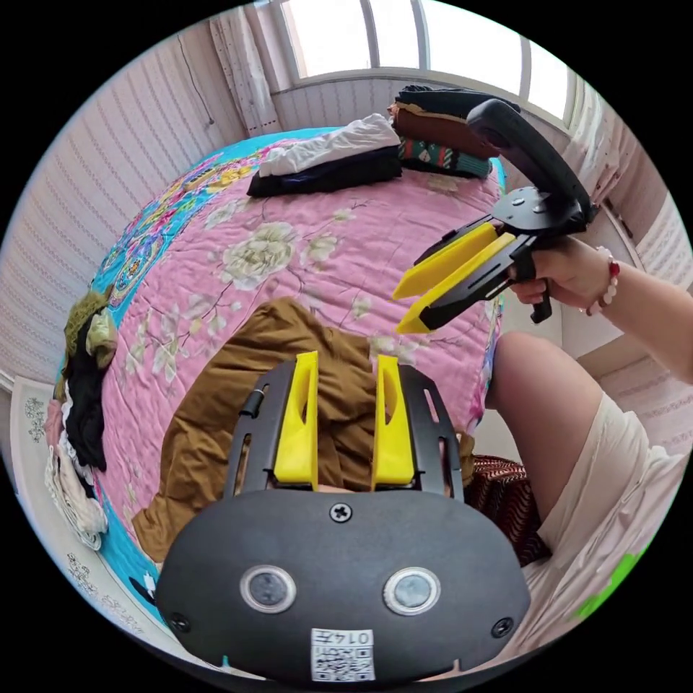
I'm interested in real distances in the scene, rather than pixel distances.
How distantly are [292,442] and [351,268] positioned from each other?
0.279 m

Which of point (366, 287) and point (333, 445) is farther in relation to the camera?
point (366, 287)

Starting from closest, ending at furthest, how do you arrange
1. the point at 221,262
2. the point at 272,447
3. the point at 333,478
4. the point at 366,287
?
1. the point at 272,447
2. the point at 333,478
3. the point at 366,287
4. the point at 221,262

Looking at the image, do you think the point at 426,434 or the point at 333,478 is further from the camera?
the point at 333,478

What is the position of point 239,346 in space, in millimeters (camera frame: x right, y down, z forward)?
(-145, -8, 244)

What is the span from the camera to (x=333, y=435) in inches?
8.32

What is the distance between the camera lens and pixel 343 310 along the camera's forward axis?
0.275 m

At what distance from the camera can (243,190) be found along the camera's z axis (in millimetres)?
443

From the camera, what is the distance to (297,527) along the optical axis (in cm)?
4.0

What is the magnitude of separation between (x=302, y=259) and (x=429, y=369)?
261 mm

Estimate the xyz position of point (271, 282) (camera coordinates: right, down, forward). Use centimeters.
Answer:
(-12.9, -11.5, 31.1)

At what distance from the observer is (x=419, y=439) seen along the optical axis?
0.071 m

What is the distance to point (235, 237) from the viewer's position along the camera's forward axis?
14.40 inches

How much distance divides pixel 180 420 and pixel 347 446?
0.237 metres

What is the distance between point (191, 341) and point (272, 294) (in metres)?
0.173

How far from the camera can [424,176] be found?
0.376 meters

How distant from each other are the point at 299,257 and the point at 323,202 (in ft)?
0.568

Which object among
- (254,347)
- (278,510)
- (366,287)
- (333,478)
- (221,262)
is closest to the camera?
(278,510)

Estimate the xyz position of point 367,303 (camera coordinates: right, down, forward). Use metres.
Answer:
(0.024, -0.067, 0.274)

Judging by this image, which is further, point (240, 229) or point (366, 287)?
point (240, 229)

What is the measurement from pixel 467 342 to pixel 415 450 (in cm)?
23.0

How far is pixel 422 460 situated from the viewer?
64 mm

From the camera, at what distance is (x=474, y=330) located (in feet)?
0.829
